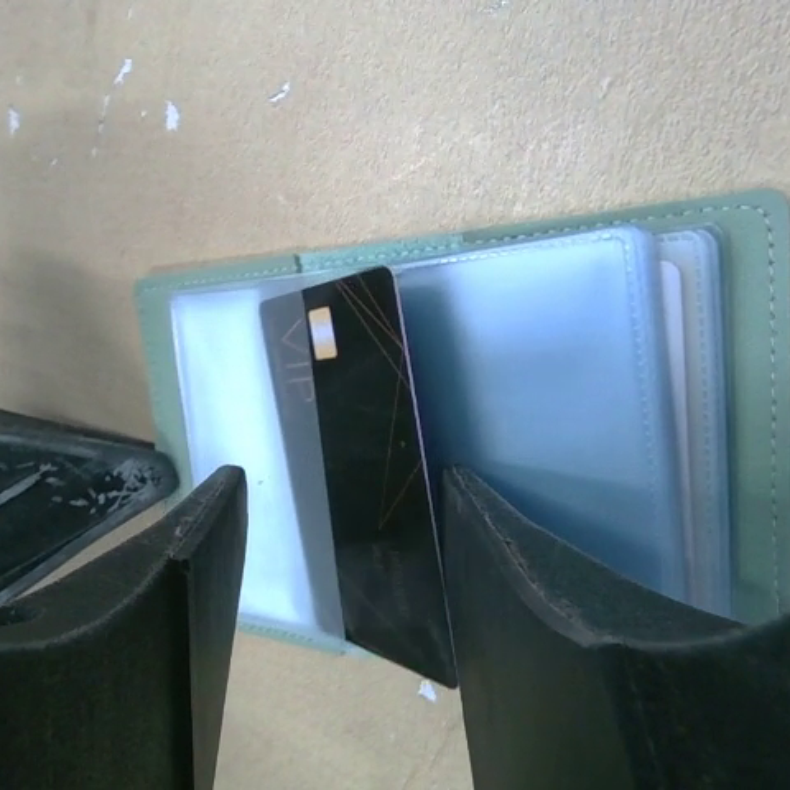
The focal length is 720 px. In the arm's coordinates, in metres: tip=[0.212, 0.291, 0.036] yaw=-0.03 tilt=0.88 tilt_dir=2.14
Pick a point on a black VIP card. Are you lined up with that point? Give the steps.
Black VIP card: pixel (367, 415)
Where the gripper would land, going straight down: (363, 470)
Offset right in the picture ≈ 0.001 m
Offset up in the picture ≈ 0.012 m
Picture right, in the arm's axes = (cos(yaw), sin(yaw)) = (cos(-0.03), sin(-0.03)) = (1.000, -0.030)
Picture up, in the arm's axes = (-sin(yaw), cos(yaw)) = (0.030, 1.000)
Move = offset right * picture right + offset up * picture up = 0.001 * (1.000, -0.030) + 0.012 * (0.030, 1.000) = (0.001, 0.012) m
Goal = tip + move = (0.212, 0.291) + (0.001, 0.012) = (0.213, 0.303) m
Length of the move = sqrt(0.001^2 + 0.012^2) = 0.012 m
Lined up (within 0.02 m)? 0.012 < 0.02, so yes
